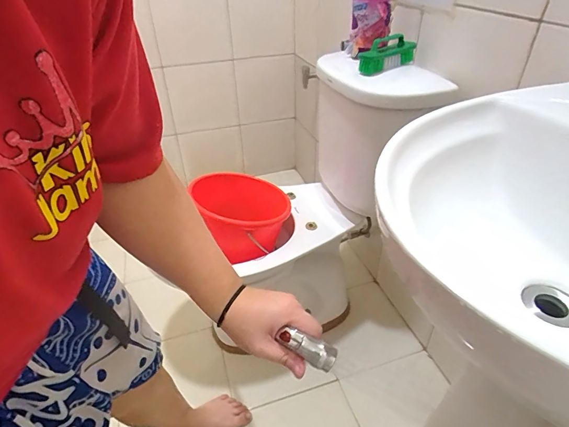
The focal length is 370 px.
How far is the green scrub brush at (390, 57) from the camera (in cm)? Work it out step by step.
Edge pixels: (359, 62), (416, 44)
Physical size across the line of sight ≈ 13.8 cm
Size in pixels = sqrt((416 - 359)^2 + (62 - 44)^2) = 60 px
Distance = focal length * physical size / size in pixels = 370 * 13.8 / 60 = 85.1 cm
